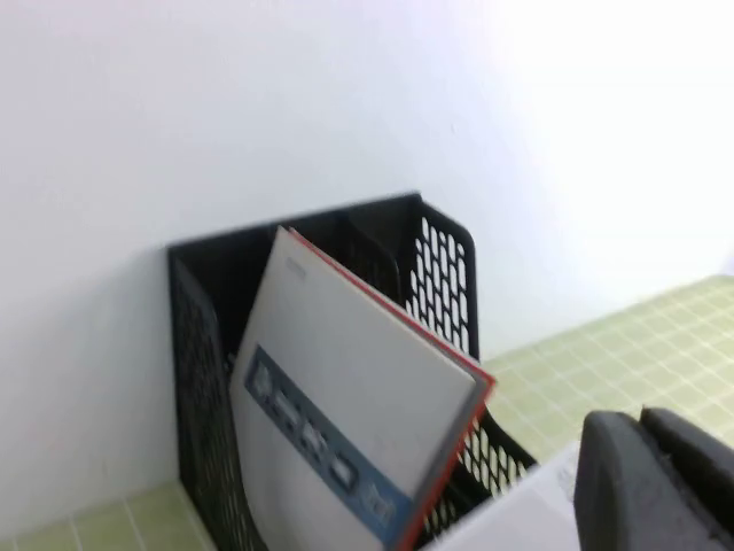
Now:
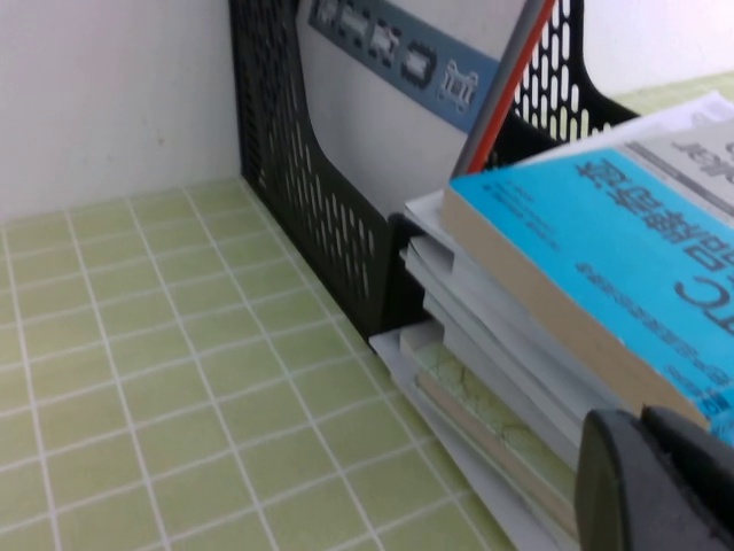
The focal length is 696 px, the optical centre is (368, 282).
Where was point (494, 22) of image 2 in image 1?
[407, 470]
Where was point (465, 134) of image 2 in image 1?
[383, 545]
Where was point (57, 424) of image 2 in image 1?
out of view
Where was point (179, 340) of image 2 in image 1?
out of view
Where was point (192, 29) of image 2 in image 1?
[138, 379]
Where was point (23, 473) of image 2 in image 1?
out of view
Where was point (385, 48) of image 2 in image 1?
[315, 445]
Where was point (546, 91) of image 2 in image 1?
hidden
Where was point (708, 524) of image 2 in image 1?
on the gripper
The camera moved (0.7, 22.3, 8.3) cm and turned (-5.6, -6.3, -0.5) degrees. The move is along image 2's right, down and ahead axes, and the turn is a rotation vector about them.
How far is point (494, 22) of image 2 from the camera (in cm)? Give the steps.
Same point in image 1: (407, 470)
Lens distortion: small
Without the rotation = (407, 470) rotated by (5.6, 6.3, 0.5) degrees = (482, 401)
Shift in y = 401 - 22 = 379 px
Pixels from centre = 401 - 282 = 119 px
Depth = (focal length * move down - pixels from centre * move ahead) / shift = (696 * 22.3 - 119 * 8.3) / 379 = (15520.8 - 987.7) / 379 = 14533.1 / 379 = 38.3 cm
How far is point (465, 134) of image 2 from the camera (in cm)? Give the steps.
Same point in image 1: (383, 545)
Lens distortion: small
Without the rotation = (383, 545) rotated by (5.6, 6.3, 0.5) degrees = (456, 472)
Shift in y = 472 - 134 = 338 px
Pixels from centre = 472 - 282 = 190 px
Depth = (focal length * move down - pixels from centre * move ahead) / shift = (696 * 22.3 - 190 * 8.3) / 338 = (15520.8 - 1577) / 338 = 13943.8 / 338 = 41.3 cm
